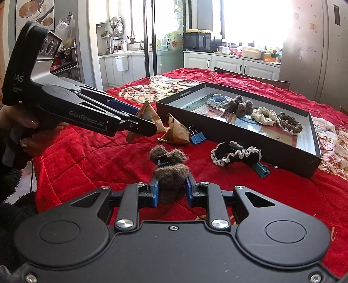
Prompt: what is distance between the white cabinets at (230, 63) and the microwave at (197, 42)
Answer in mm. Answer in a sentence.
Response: As the crow flies, the white cabinets at (230, 63) to the microwave at (197, 42) is 577 mm.

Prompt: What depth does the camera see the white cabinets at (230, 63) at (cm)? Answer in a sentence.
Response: The distance between the lens and the white cabinets at (230, 63) is 175.7 cm.

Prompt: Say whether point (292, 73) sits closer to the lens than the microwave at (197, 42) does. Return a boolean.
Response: true

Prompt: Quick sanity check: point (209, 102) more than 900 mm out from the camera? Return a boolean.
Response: false

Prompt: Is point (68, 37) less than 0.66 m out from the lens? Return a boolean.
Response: false

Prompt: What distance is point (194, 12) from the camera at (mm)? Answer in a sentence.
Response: Point (194, 12) is at a depth of 1999 mm.

